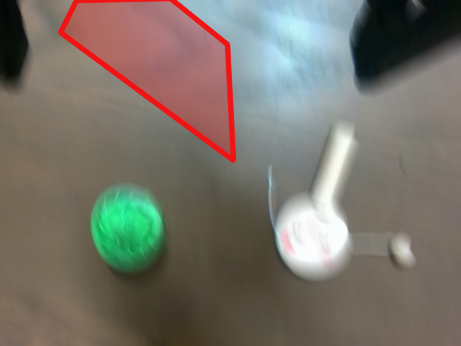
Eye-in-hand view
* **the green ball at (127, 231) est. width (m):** 0.052
